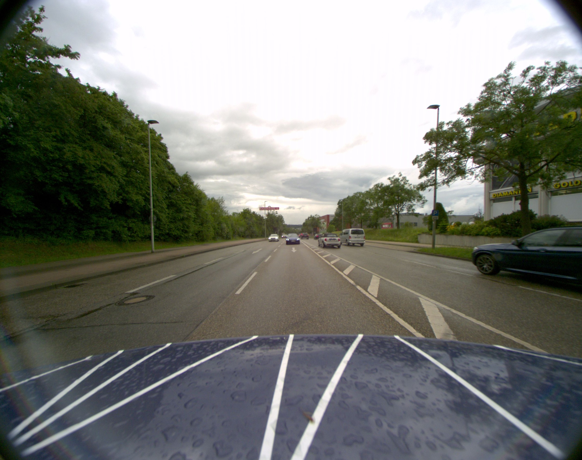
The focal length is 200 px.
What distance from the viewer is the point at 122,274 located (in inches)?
365

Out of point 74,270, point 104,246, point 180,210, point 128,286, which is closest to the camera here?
point 128,286

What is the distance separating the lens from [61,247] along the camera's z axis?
14144 mm

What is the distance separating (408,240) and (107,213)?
110 feet

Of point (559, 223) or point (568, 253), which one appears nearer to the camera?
point (568, 253)

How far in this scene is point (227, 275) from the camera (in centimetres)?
837

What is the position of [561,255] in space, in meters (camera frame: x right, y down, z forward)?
(6.89, 0.60, 5.23)

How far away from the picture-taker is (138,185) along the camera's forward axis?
17.7 meters

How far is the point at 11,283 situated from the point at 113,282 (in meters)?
3.17

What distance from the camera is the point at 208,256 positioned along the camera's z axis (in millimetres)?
15919

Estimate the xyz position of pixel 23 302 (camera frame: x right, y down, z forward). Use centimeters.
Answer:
(-739, 194, 563)

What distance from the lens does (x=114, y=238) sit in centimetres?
1845

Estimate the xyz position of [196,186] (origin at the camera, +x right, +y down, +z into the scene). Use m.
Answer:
(-14.20, -6.76, 30.21)

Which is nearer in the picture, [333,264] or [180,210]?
[333,264]

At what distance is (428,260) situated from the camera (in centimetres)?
1152

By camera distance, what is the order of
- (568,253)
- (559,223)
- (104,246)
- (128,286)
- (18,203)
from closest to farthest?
1. (568,253)
2. (128,286)
3. (18,203)
4. (559,223)
5. (104,246)

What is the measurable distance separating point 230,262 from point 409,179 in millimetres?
35611

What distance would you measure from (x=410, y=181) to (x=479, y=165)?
30338mm

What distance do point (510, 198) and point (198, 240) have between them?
4084cm

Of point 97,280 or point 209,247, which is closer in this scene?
point 97,280

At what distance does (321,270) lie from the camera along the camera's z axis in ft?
28.1

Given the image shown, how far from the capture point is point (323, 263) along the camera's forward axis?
10.5 m

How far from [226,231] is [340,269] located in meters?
37.6
